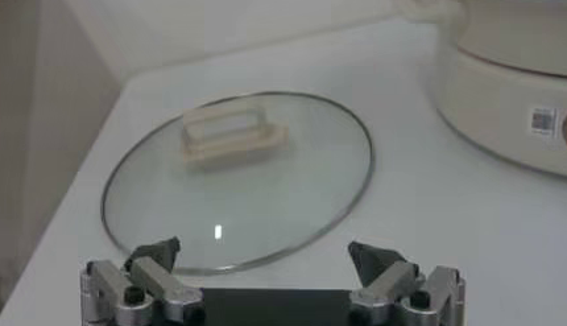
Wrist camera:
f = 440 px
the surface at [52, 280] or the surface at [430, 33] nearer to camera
the surface at [52, 280]
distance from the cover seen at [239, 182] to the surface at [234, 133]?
~48mm
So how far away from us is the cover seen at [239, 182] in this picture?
~427mm
